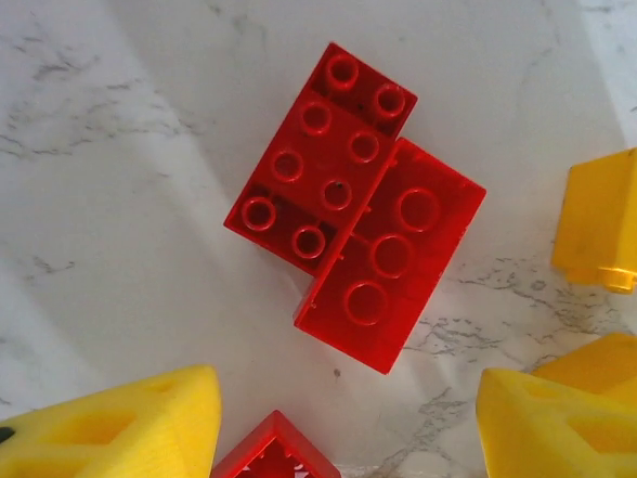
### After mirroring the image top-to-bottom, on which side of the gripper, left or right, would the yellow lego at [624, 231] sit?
right

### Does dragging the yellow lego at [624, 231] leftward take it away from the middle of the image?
no

